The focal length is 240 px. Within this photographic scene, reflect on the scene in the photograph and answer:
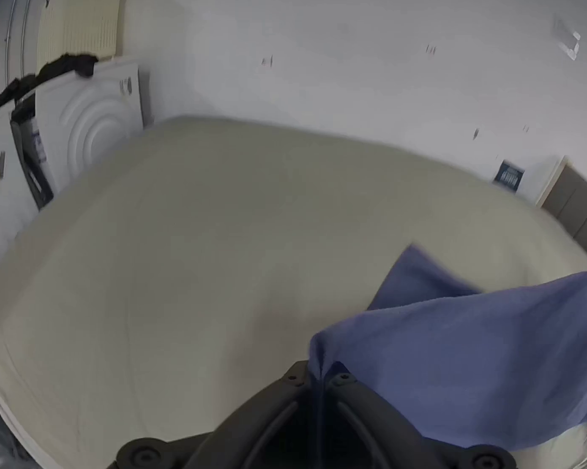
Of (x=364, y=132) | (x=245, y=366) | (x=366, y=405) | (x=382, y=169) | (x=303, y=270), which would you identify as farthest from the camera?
(x=364, y=132)

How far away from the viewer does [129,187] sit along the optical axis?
496mm

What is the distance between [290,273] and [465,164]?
1117 millimetres

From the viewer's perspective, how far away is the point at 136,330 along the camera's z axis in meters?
0.252

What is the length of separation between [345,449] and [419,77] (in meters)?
1.145

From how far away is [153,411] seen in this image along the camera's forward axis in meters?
0.182

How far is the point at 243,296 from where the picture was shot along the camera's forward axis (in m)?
0.307

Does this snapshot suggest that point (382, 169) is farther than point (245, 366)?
Yes

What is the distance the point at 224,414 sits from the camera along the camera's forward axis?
0.631ft

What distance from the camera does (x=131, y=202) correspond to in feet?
1.479

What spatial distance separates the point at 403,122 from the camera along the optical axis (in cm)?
91.3

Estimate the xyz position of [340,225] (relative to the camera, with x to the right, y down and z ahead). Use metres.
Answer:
(0.087, -0.017, 0.440)

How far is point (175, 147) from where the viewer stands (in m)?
0.678

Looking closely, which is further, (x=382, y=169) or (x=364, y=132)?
(x=364, y=132)

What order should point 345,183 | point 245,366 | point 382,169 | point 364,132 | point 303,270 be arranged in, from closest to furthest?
1. point 245,366
2. point 303,270
3. point 345,183
4. point 382,169
5. point 364,132

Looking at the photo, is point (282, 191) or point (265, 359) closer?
point (265, 359)

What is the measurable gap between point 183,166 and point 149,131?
42.8cm

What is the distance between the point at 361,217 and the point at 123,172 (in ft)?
2.073

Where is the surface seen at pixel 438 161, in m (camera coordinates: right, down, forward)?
(0.628, -0.344, 0.907)

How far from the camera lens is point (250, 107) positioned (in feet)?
3.258

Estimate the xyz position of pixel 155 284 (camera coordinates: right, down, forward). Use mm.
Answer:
(-202, 66, 308)

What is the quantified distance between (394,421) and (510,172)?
4.728 ft

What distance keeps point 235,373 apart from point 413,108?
3.642 feet
